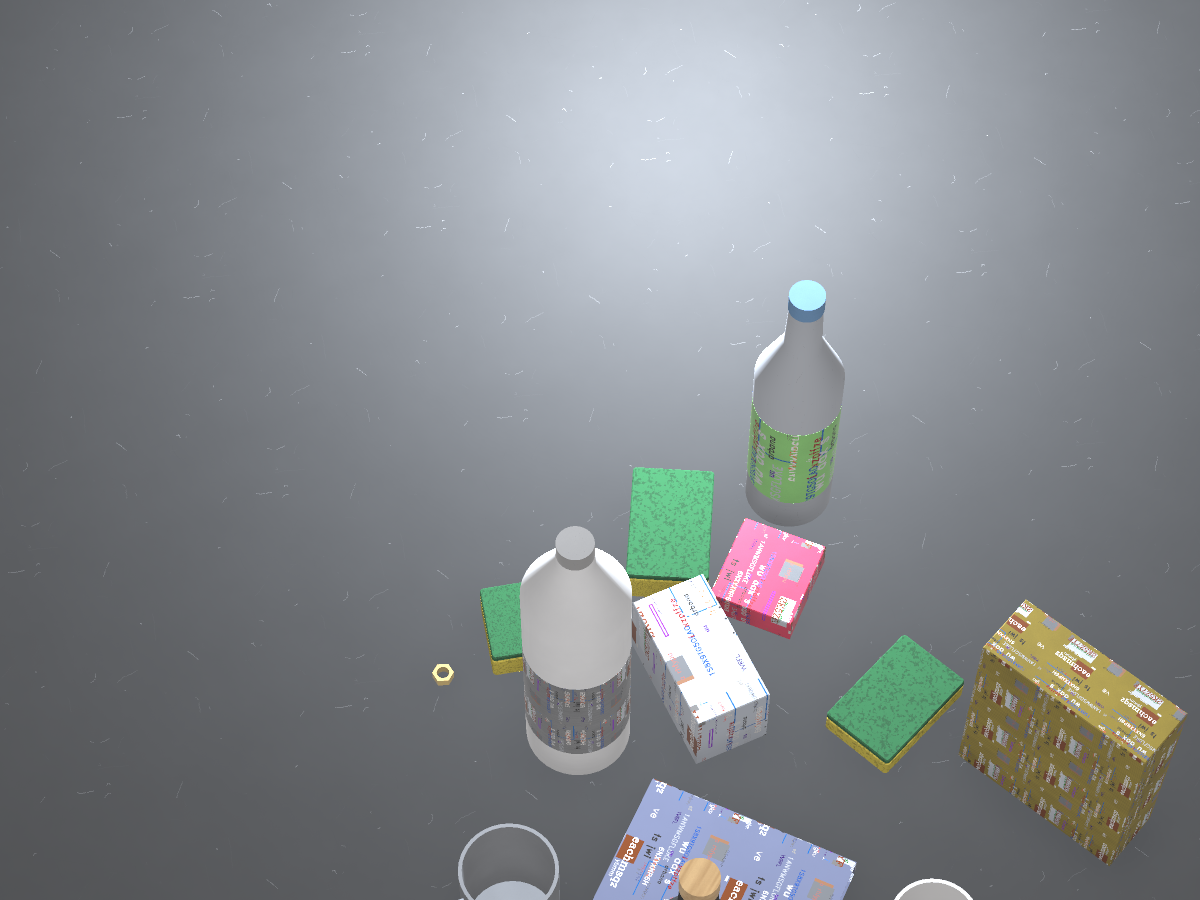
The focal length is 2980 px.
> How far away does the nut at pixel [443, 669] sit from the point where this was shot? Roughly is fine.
~8 feet
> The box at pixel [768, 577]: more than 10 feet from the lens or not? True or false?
false
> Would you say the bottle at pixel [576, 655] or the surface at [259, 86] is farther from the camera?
the surface at [259, 86]
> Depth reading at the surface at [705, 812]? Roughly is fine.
~8 feet
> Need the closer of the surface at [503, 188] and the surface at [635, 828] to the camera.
the surface at [635, 828]
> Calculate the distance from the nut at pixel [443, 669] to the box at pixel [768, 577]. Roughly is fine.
~1 foot
